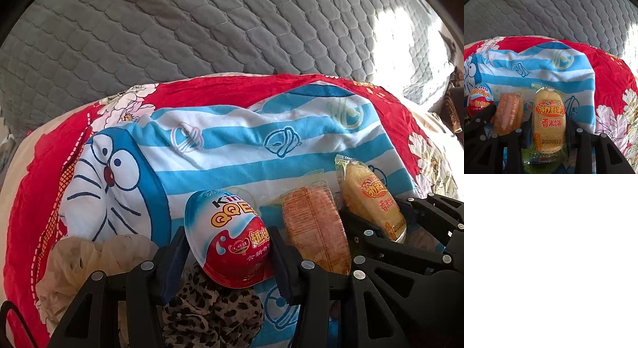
The depth of the point at column 539, row 142 is 2.7 inches.
Between the red flowered blanket at pixel column 610, row 82 and the yellow rice cracker packet at pixel column 550, row 120, the one that lies farther from the camera is the red flowered blanket.
The point at column 536, row 156 appears at a camera distance of 2.5 inches.
Looking at the point at column 510, row 70 and the point at column 511, row 98, what sits nearer the lens is the point at column 511, row 98.
The distance from the yellow rice cracker packet at pixel column 550, row 120 to the red flowered blanket at pixel column 610, row 82 is 6.9 inches.
The direct distance between the point at column 555, row 151 and the point at column 510, row 70 works out to 5.9 inches.
